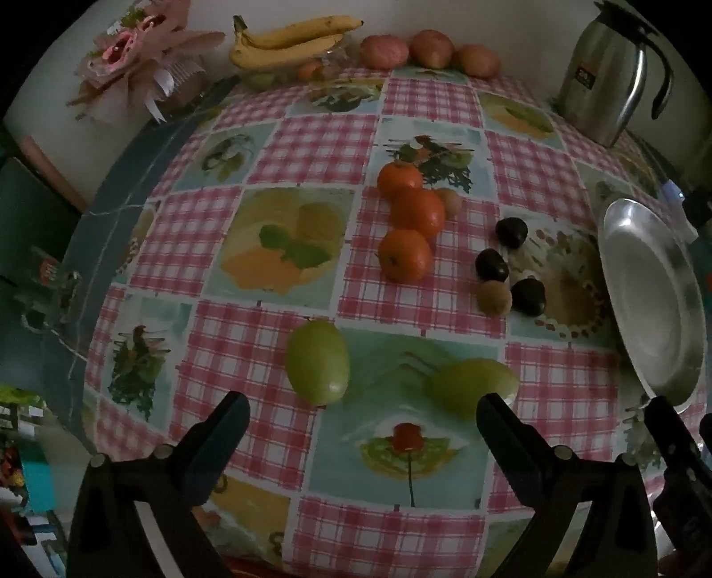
Prompt: Depth to the spot at pixel (x=288, y=315), please. Give it in mm. Answer in a sentence.
Response: The estimated depth of the spot at pixel (x=288, y=315) from the camera is 196 millimetres.

Prompt: What depth does the camera see the spot at pixel (x=266, y=429) at, in mm? Answer in a sentence.
Response: The spot at pixel (x=266, y=429) appears at a camera distance of 169 millimetres.

Prompt: Which is nearer to us in this shot, the spot at pixel (x=325, y=303) or the spot at pixel (x=443, y=483)? Answer in a sentence.
Response: The nearer to the camera, of the spot at pixel (x=325, y=303) and the spot at pixel (x=443, y=483), is the spot at pixel (x=443, y=483).

Prompt: Which is nearest the camera out of the spot at pixel (x=535, y=436) and the spot at pixel (x=291, y=540)? Answer in a sentence.
Response: Between the spot at pixel (x=535, y=436) and the spot at pixel (x=291, y=540), the lens is nearest to the spot at pixel (x=535, y=436).

Prompt: Need depth of the spot at pixel (x=475, y=343) from the camera. Give it in mm. Answer in a sentence.
Response: The camera is separated from the spot at pixel (x=475, y=343) by 179 millimetres.

Prompt: How much is the distance from the spot at pixel (x=443, y=483) to the spot at pixel (x=475, y=343), in mm? Answer in a sentence.
Response: Between the spot at pixel (x=443, y=483) and the spot at pixel (x=475, y=343), the distance is 98 millimetres.

